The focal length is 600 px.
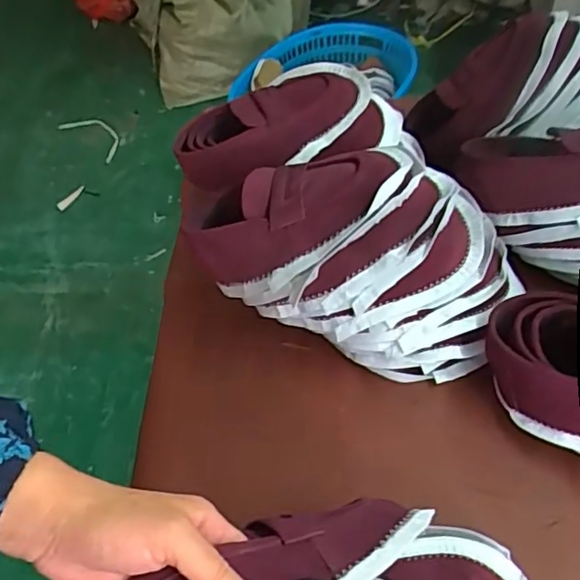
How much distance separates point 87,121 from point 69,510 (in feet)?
7.285

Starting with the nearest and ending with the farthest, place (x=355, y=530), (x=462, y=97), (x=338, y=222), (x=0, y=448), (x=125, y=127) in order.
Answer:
1. (x=0, y=448)
2. (x=355, y=530)
3. (x=338, y=222)
4. (x=462, y=97)
5. (x=125, y=127)

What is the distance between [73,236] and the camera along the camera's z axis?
6.210 feet

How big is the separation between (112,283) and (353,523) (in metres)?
1.518

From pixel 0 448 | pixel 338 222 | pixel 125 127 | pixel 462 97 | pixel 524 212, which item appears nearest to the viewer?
pixel 0 448

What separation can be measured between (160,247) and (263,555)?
1527mm

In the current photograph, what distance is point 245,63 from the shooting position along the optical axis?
212.6 centimetres

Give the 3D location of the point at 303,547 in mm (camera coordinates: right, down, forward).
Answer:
(8, 162, 378)

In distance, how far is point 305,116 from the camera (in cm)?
68.0

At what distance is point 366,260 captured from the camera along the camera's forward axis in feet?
1.791

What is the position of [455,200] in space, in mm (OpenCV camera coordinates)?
(165, -89, 599)

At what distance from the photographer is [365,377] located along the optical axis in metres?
0.623

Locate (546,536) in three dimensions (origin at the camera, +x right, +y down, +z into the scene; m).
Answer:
(0.222, 0.213, 0.520)

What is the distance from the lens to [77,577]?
0.341m

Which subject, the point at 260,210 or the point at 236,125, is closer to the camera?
the point at 260,210

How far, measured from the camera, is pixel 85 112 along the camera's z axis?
92.16 inches

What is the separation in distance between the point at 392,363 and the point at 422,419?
6.2 cm

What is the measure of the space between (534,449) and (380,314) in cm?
19.3

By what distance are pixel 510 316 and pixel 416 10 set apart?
2421 millimetres

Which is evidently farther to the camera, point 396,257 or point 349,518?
point 396,257

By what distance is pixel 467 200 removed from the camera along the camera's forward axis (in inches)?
24.48

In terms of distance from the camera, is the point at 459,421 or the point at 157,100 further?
the point at 157,100

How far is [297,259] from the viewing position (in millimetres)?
541
